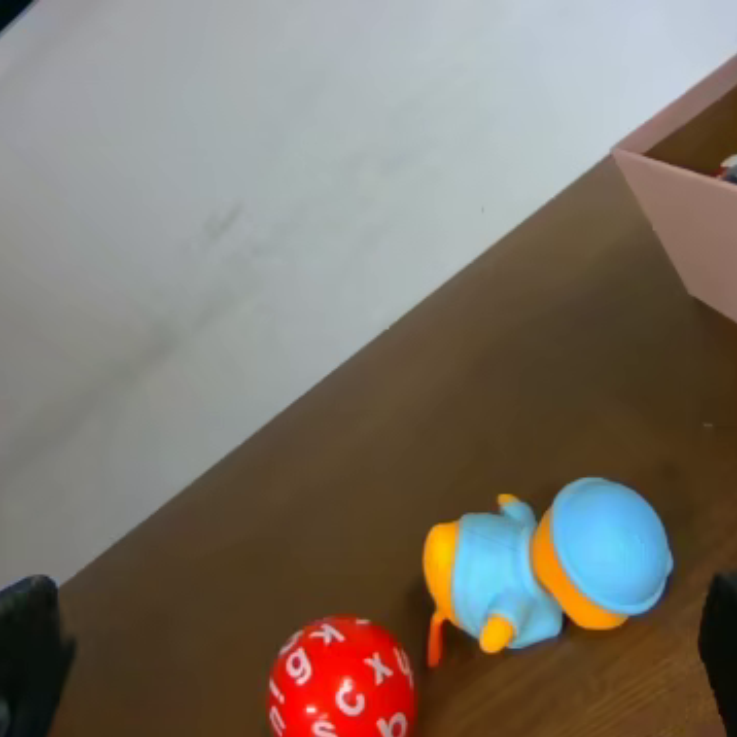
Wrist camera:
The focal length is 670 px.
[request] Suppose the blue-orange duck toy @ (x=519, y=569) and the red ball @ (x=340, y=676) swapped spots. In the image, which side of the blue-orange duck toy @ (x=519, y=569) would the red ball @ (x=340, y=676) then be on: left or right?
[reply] Right.
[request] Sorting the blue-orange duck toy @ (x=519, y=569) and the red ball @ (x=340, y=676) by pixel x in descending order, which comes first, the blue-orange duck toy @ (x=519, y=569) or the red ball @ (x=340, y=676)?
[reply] The blue-orange duck toy.
